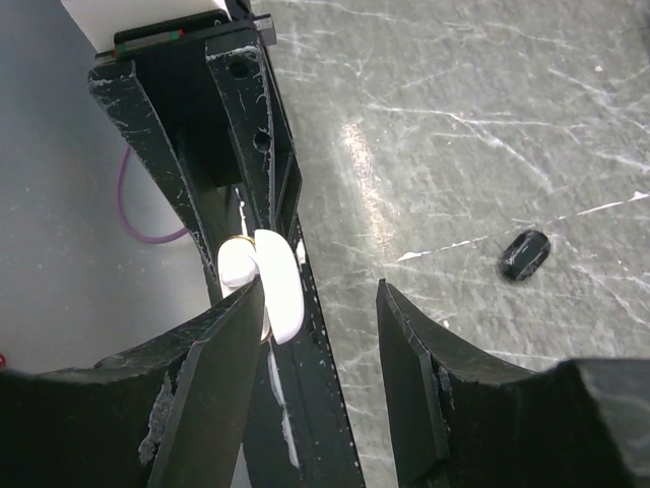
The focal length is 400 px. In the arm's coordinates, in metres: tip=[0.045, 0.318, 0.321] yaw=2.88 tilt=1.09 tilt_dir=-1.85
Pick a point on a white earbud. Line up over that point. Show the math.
White earbud: at (242, 259)
Spot straight below the gripper: (326, 316)
Gap right in the image ≈ -0.036 m
Gap up in the image ≈ 0.018 m
Image right, in the arm's axes = (cos(yaw), sin(yaw)) = (cos(2.88), sin(2.88)) = (-0.966, 0.259)
Image up, in the arm's axes = (-sin(yaw), cos(yaw)) = (-0.259, -0.966)
Move = gap right × image right + gap up × image up = -0.036 × (-0.966, 0.259) + 0.018 × (-0.259, -0.966) = (0.030, -0.027) m
Target = tip + move = (0.045, 0.318) + (0.030, -0.027) = (0.075, 0.291) m
Length of the move = √(0.030² + (-0.027)²) = 0.040 m
Lined up before the move (within 0.02 m)? 0.040 ≥ 0.02, so no
